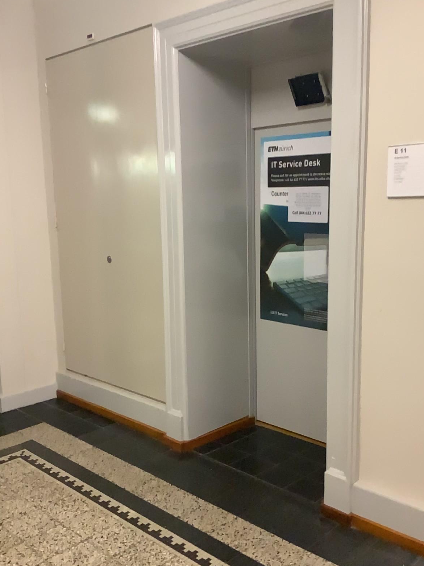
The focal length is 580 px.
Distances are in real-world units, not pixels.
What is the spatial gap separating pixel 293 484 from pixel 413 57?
7.11 feet

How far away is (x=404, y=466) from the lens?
8.32 ft

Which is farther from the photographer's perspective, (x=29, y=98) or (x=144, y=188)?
(x=29, y=98)

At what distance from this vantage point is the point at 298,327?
11.9 ft

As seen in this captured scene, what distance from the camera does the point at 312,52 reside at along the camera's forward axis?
319cm

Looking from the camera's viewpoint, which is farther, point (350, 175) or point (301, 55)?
point (301, 55)

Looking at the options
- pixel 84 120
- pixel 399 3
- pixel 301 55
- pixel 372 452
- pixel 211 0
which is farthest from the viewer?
pixel 84 120

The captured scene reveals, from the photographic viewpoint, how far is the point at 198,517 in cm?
279

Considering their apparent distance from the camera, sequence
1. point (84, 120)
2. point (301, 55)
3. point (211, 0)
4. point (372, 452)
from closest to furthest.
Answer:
1. point (372, 452)
2. point (211, 0)
3. point (301, 55)
4. point (84, 120)

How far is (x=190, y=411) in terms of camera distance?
3.57m

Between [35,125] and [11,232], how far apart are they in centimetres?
79

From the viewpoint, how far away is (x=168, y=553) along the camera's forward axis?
2520 millimetres

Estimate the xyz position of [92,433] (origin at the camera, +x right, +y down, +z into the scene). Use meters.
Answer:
(-0.79, 0.99, 3.82)

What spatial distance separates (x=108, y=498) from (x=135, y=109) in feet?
7.30

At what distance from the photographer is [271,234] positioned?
3737mm

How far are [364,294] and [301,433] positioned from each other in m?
1.50

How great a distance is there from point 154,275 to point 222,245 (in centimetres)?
47

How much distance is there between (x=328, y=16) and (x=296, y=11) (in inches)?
8.7

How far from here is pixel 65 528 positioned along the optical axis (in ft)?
8.94

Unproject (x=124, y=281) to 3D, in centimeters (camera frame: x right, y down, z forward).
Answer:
(-57, -1, 383)

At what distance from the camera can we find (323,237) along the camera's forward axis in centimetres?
343

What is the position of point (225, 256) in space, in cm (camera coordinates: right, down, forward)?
(9, -17, 368)
